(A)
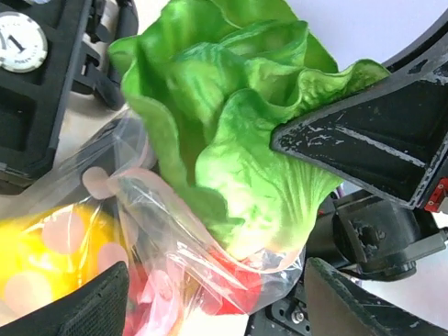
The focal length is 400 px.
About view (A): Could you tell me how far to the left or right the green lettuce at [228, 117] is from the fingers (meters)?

Right by 0.004m.

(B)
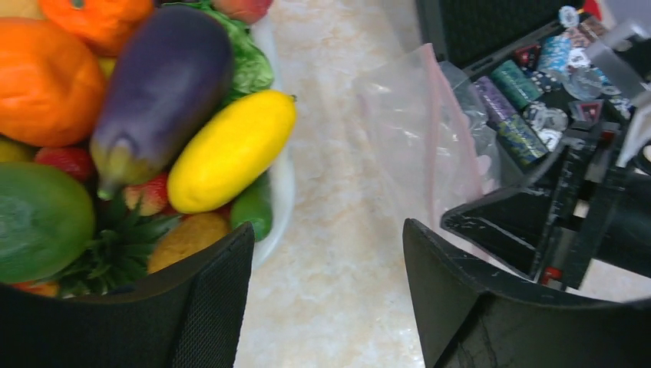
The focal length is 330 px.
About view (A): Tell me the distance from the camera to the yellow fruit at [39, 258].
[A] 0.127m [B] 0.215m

[B] 0.215m

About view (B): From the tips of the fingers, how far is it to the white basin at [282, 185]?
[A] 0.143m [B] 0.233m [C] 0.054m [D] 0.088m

[A] 0.143m

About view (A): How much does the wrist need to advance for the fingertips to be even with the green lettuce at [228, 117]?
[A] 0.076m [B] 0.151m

[A] 0.076m

